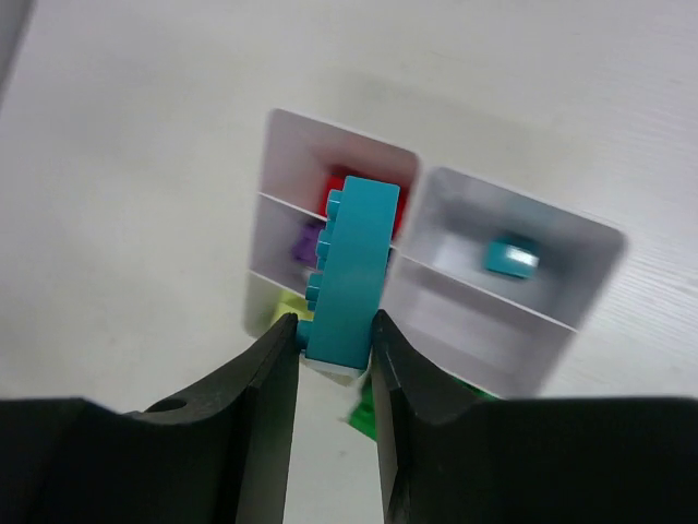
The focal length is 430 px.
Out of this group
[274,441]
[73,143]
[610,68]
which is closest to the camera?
[274,441]

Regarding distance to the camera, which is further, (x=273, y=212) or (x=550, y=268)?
(x=550, y=268)

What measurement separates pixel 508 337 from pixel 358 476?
0.164 metres

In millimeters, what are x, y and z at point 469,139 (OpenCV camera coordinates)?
(92, -98, 334)

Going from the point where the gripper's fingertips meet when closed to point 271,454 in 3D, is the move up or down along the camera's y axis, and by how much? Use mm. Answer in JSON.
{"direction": "down", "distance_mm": 19}

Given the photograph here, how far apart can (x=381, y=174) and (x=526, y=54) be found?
0.152 metres

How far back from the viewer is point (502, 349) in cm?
31.6

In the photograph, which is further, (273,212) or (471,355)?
(471,355)

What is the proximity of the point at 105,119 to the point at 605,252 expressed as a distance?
1.578 ft

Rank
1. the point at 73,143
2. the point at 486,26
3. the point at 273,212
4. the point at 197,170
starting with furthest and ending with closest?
the point at 73,143
the point at 197,170
the point at 486,26
the point at 273,212

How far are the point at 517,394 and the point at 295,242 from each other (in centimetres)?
18.4

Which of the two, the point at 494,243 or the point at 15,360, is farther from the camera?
the point at 15,360

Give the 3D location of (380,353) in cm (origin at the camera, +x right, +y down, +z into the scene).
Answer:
(0.7, 2.1, 10.4)

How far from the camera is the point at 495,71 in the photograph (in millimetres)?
331

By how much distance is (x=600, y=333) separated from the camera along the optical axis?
11.76 inches

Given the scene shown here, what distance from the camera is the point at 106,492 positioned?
0.036m

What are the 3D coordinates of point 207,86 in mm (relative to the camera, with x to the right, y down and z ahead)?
(-139, -172, 414)

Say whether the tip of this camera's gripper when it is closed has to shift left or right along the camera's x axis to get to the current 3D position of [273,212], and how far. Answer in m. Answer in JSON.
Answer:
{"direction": "left", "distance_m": 0.046}

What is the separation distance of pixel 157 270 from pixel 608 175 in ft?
1.299

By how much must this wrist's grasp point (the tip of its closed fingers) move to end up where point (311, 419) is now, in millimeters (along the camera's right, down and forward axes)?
(-28, 111, 213)

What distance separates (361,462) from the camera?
13.65 inches

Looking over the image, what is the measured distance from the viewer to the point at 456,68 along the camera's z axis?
0.341 meters

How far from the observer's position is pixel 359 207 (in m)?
0.145

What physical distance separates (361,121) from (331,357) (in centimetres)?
27.6

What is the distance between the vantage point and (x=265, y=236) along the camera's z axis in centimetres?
28.6

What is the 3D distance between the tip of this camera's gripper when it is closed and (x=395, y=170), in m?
0.144

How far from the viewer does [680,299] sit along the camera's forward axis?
285 millimetres
